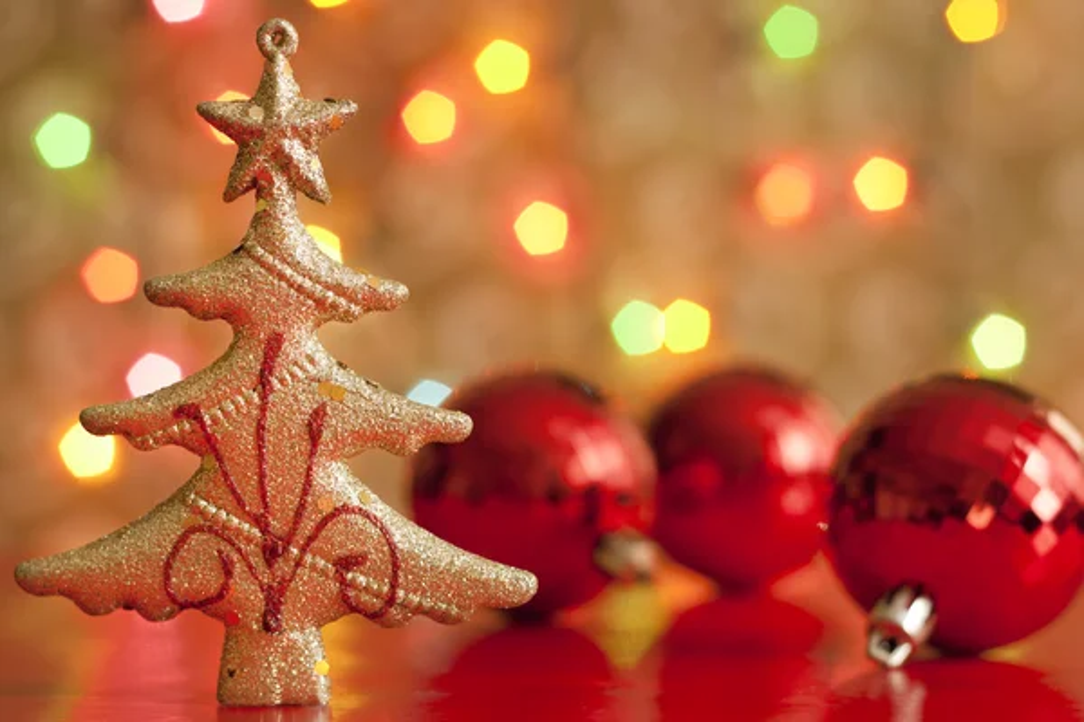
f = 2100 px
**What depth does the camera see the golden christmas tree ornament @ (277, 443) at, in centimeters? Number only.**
41.1

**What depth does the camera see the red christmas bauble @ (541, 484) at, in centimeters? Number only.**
52.2

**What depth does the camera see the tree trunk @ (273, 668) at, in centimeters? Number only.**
41.0

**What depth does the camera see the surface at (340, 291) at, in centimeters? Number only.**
41.1

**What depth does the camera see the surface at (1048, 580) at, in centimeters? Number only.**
47.1

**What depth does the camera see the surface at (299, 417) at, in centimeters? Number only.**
41.1

